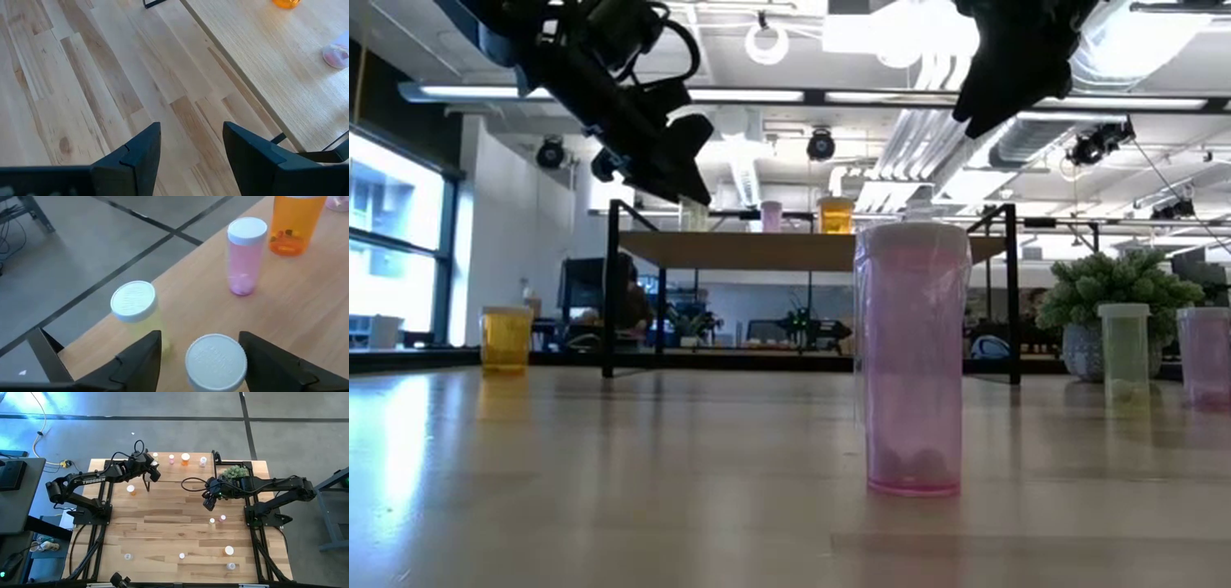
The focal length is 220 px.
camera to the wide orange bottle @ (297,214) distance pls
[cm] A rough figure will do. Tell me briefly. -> Estimated at 18 centimetres.
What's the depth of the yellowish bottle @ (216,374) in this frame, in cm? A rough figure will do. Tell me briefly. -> Close to 8 centimetres.
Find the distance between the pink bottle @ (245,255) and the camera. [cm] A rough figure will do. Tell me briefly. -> It's 16 centimetres away.
